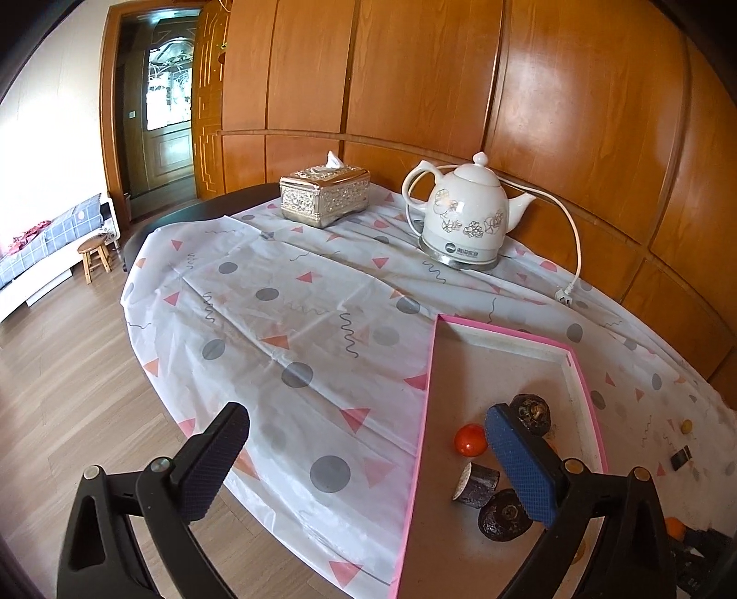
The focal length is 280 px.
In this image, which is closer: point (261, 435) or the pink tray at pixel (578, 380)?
Point (261, 435)

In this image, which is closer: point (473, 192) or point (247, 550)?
Point (473, 192)

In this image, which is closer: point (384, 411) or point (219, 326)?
Point (384, 411)

